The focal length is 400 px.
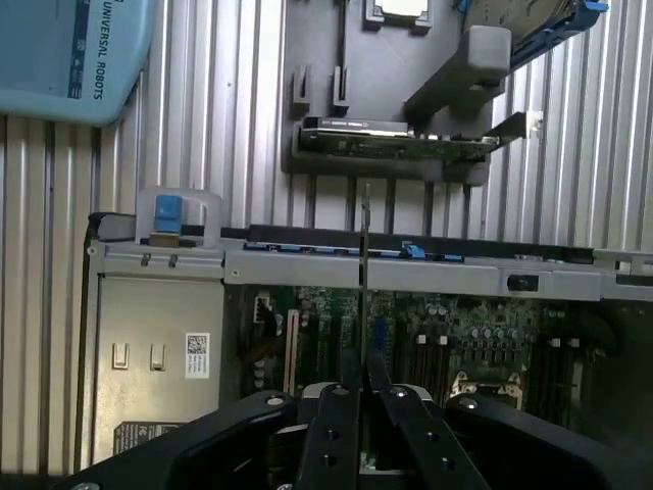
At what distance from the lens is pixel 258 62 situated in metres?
0.379

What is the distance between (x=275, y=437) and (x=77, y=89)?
349 millimetres

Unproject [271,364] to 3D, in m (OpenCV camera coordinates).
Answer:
(-0.050, 0.107, 0.373)

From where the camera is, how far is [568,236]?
0.424m

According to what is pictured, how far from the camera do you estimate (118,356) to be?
21.7 centimetres

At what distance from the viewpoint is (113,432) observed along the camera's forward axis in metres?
0.218

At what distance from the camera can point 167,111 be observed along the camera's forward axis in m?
0.370

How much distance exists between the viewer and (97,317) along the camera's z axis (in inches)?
8.37

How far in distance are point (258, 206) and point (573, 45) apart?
370mm

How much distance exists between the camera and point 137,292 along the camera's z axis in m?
0.216

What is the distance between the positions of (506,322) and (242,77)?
0.350 m

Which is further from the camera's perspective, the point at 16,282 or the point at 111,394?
the point at 16,282

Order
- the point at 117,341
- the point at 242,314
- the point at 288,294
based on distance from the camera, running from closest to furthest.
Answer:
1. the point at 117,341
2. the point at 242,314
3. the point at 288,294

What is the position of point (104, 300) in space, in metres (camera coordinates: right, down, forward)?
(-0.118, 0.027, 0.213)

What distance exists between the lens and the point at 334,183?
1.289ft

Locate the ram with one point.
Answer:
(364, 287)

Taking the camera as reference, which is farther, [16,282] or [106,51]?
[16,282]

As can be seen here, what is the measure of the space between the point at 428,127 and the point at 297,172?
0.135m
